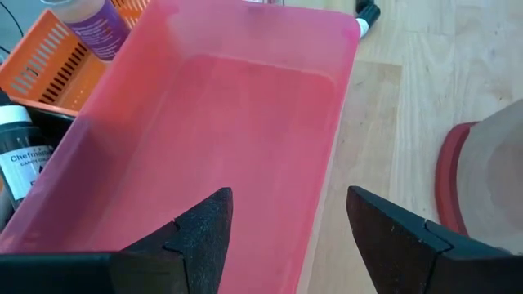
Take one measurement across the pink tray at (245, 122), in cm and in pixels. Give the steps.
True size: about 20.1 cm
Edges: (78, 115), (328, 162)
Apparent size = sqrt((328 - 78)^2 + (162 - 115)^2) = 254 px
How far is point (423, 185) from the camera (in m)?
0.212
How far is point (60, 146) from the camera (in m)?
0.187
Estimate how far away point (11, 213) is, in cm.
21.8
